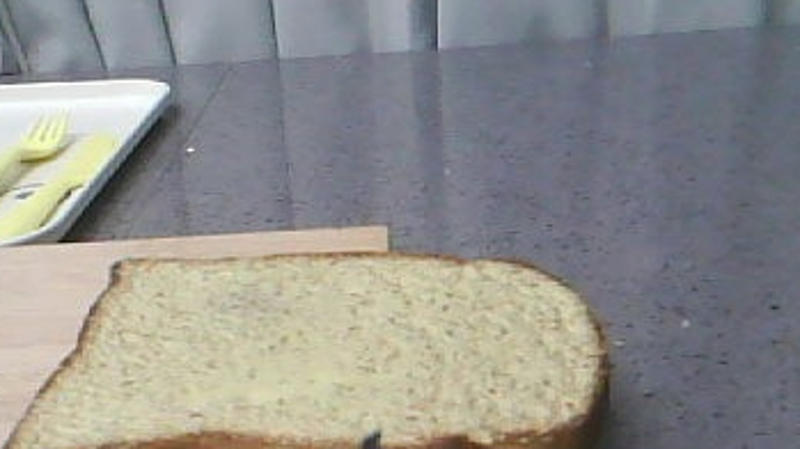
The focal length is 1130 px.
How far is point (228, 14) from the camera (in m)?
0.759
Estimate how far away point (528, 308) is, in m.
0.307
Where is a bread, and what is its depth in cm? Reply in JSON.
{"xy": [223, 383], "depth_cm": 27.7}
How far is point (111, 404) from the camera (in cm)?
27.2
